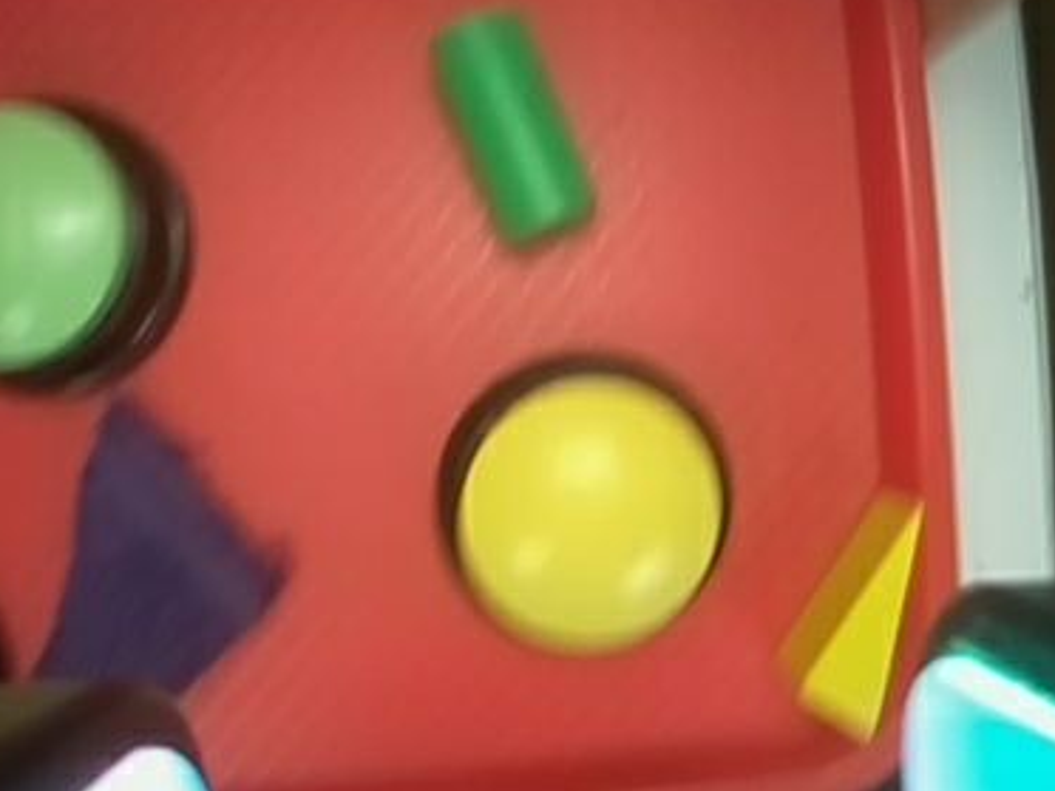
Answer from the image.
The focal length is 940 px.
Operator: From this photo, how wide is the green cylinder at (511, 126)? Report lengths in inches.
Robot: Approx. 1.1 in
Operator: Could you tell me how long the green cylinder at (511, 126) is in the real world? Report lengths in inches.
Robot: Approx. 2.4 in
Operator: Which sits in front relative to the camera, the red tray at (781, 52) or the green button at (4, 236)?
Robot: The green button
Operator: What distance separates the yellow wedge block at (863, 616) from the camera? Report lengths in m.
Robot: Approx. 0.265 m
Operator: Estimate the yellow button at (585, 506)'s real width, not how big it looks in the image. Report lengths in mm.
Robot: Approx. 79 mm
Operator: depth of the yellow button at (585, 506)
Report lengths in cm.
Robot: Approx. 25.1 cm
